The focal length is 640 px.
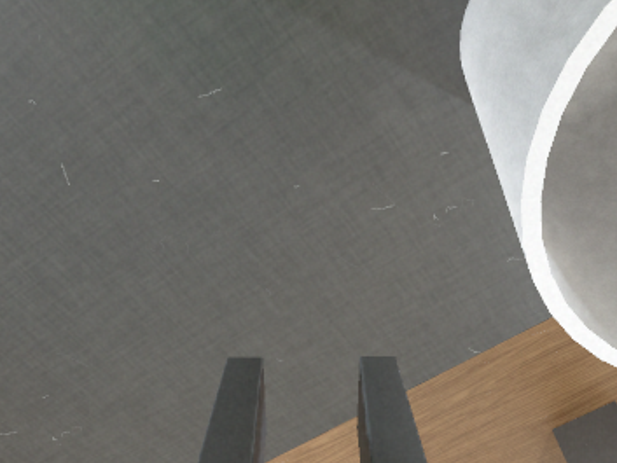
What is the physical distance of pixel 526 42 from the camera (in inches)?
4.35

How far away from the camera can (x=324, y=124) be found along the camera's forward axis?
20.1 cm

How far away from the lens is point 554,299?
0.11m

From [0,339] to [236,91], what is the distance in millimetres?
132

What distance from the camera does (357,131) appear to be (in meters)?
0.20

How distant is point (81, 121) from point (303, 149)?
70mm

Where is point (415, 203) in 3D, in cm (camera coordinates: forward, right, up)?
(21.4, 3.6, 0.9)

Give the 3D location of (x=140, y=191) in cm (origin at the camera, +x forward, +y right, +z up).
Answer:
(21.1, -5.5, 1.3)

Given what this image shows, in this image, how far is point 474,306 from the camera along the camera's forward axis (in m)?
0.23

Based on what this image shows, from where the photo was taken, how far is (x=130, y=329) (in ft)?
0.78

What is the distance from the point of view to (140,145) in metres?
0.20

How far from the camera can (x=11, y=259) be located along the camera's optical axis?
0.732 feet

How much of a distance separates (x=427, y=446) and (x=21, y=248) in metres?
1.32

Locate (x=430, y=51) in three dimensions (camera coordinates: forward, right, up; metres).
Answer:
(0.190, 0.036, 0.053)

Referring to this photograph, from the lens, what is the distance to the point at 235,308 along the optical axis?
0.23 meters
